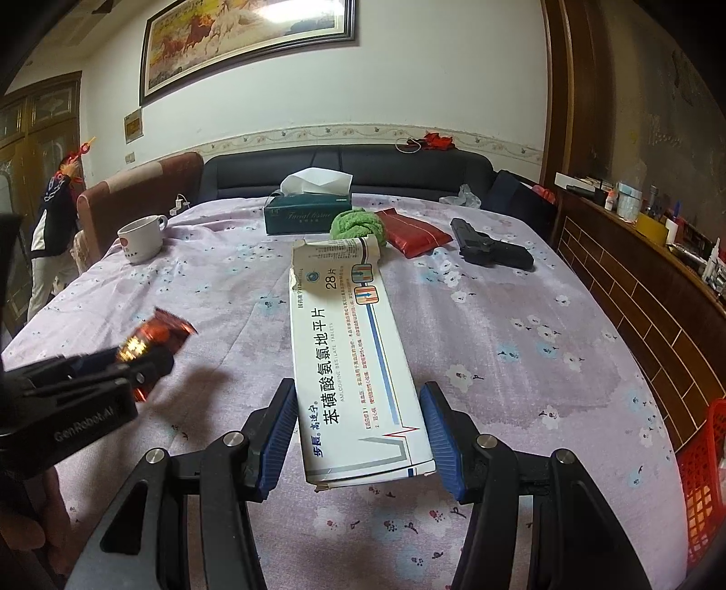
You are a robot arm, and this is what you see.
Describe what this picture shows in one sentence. A gripper's jaws are around a white medicine box above a flower-patterned cloth, with a mug, a tissue box, green yarn, a red packet and a black pistol-shaped object further back.
Depth to the red pouch at pixel column 413, row 231, please. 40.5 cm
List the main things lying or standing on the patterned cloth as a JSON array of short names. ["white mug", "green tissue box", "ball of green yarn", "red packet", "black pistol-shaped object", "white medicine box"]
How wide is the long white medicine box at pixel column 351, row 362 where the fingers would close on it? 5.0 cm
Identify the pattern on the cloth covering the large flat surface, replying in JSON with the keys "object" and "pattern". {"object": "cloth", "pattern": "floral"}
Which object has the greater depth, the black toy pistol at pixel column 492, row 249 or the long white medicine box at pixel column 351, row 362? the black toy pistol
